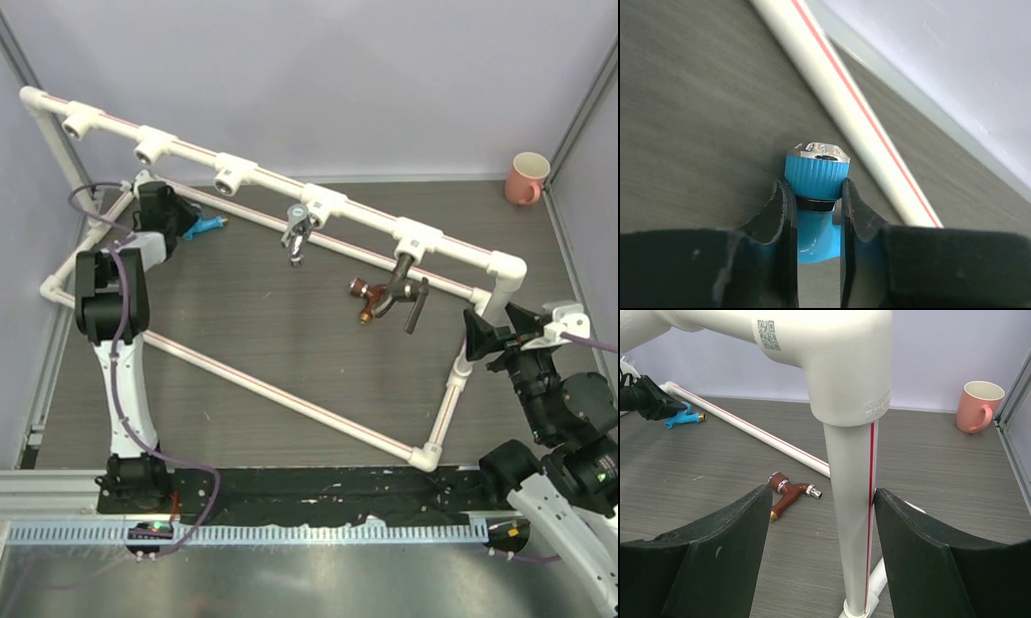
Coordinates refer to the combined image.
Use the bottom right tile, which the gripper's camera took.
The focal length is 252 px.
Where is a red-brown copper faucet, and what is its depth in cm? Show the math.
Position in the image: (788, 492)
Edges: (777, 471), (793, 502)
Span in the image = √((793 − 777)² + (502 − 471)²) = 35 px
Actual span ≈ 7.1 cm
Depth = focal length × actual span ÷ span in the image = 252 × 7.1 ÷ 35 = 51.1 cm
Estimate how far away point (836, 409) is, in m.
0.101
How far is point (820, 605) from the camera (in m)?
0.370
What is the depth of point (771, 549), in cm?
43.5
